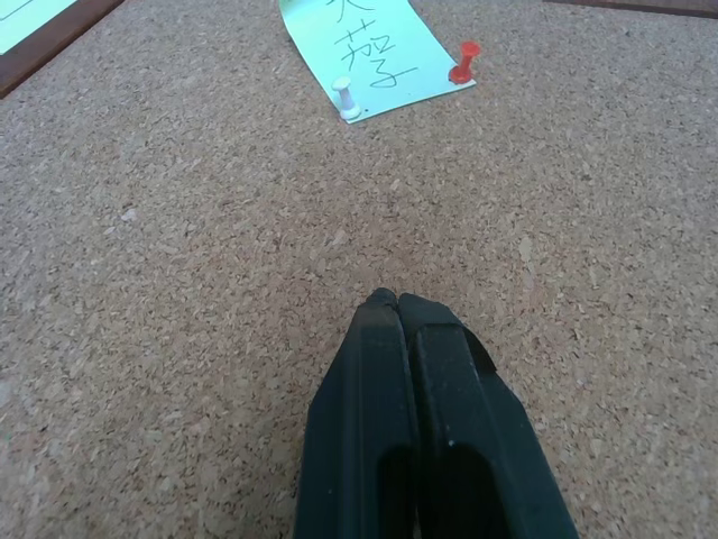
Q: delta depth the spot at [607, 91] vs the spot at [620, 394] in inches?
A: 2.4 inches
Q: Please identify which of the spot at [117, 444] and the green note at [369, 51] is nearest the camera.
A: the spot at [117, 444]
Q: Tell me the distance from the viewpoint to the white pushpin at [348, 97]. (in inches)
A: 5.7 inches
Q: Work out how far the red pushpin at [462, 63] is from the camera's viewpoint. (in inches)
A: 6.4 inches
Q: Give me the range from the camera to the spot at [655, 454]. (in inches)
A: 3.4 inches
Q: distance camera the spot at [110, 151]
(in inches)
A: 5.6 inches
